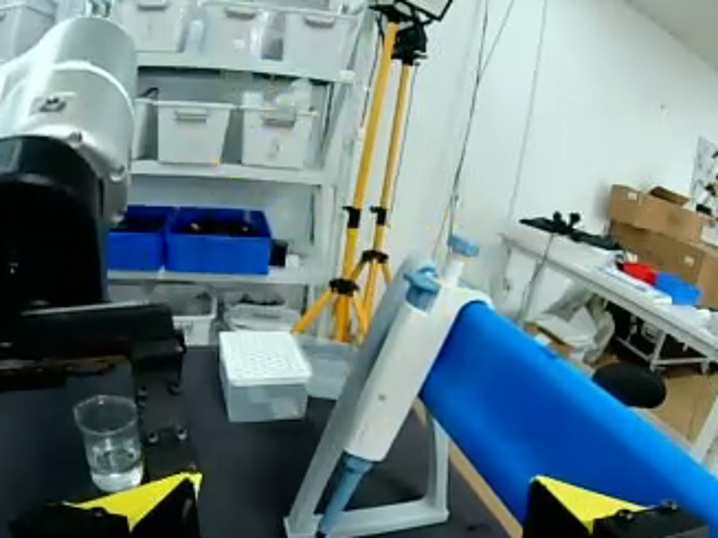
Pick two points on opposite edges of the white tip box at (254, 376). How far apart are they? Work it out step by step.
Real span ≈ 11.0 cm
Edge pixels: (220, 376), (310, 376)
Span in pixels = 310 - 220 = 90 px
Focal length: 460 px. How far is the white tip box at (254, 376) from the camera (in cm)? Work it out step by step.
Distance = focal length * real span / span in pixels = 460 * 11.0 / 90 = 56.2 cm
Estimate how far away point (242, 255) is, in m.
1.724
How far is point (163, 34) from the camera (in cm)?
135.4
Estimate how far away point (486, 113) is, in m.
2.443
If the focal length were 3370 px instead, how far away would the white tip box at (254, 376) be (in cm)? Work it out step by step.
Distance = focal length * real span / span in pixels = 3370 * 11.0 / 90 = 411.9 cm
